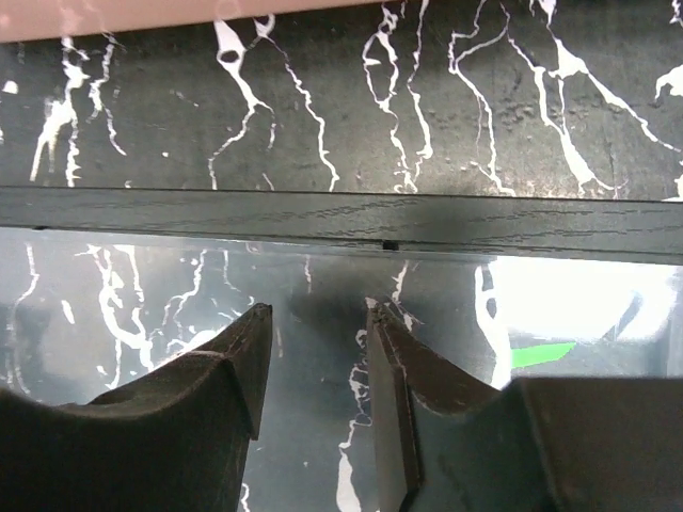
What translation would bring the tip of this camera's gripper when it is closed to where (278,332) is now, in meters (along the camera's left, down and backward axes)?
(0.015, 0.009, -0.022)

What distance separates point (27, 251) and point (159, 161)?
0.234 ft

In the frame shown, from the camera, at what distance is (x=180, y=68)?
17.4cm

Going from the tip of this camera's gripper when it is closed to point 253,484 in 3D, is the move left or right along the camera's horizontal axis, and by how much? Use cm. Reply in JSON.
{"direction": "left", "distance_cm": 2.6}

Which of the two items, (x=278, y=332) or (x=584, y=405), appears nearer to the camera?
(x=584, y=405)

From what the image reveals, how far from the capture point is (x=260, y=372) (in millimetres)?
129

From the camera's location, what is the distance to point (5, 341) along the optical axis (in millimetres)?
195

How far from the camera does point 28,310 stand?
19.2cm

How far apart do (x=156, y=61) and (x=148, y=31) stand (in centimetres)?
1.2

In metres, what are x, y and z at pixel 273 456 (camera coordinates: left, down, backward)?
(0.026, 0.076, -0.174)

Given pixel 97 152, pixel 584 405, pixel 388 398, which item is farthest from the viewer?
pixel 97 152

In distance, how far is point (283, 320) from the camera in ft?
0.56

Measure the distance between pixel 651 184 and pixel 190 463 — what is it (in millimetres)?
152

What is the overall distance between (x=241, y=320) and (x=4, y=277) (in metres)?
0.13

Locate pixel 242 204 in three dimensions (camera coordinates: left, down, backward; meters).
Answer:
(0.033, -0.017, -0.156)

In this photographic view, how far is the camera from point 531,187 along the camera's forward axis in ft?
0.50

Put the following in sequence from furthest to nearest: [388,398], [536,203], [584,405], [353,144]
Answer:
[353,144] → [536,203] → [388,398] → [584,405]

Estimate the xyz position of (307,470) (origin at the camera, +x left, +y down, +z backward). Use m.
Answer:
(0.013, 0.080, -0.171)

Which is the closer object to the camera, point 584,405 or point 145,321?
point 584,405

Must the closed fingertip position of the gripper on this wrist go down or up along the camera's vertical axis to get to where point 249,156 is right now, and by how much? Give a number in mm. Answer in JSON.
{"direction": "up", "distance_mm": 56}

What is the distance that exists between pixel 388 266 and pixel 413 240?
0.69 inches

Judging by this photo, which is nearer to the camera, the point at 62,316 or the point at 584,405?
the point at 584,405

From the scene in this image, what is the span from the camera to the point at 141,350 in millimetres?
183

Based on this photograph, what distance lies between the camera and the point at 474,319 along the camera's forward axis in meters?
0.16

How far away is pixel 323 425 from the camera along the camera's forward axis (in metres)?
0.17

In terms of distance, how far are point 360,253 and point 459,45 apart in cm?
7.7

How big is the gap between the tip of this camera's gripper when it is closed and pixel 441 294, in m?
0.04
